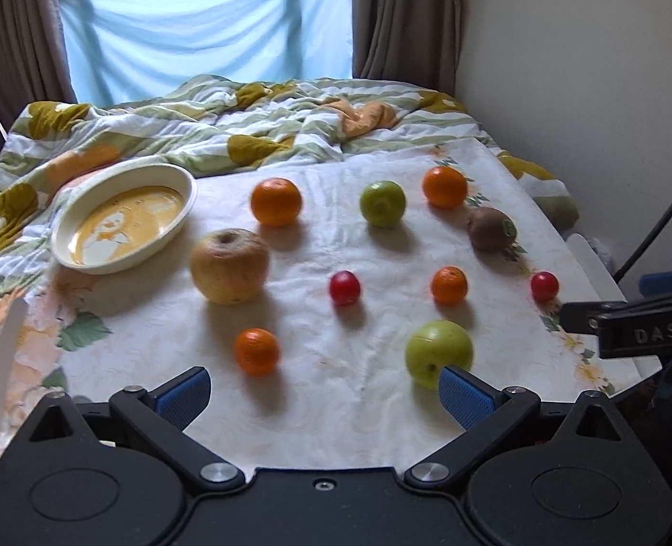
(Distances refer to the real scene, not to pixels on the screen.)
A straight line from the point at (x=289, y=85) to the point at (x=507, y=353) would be 118.3 centimeters long.
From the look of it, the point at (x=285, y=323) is 30.1 centimeters from the camera.
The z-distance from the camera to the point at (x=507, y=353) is 28.4 centimeters.
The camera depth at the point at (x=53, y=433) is 6.7 centimeters.
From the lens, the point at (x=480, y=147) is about 51.6 centimeters away.
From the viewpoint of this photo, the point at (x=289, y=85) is 115.0 centimeters away.
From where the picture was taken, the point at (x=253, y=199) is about 36.4 centimeters away.
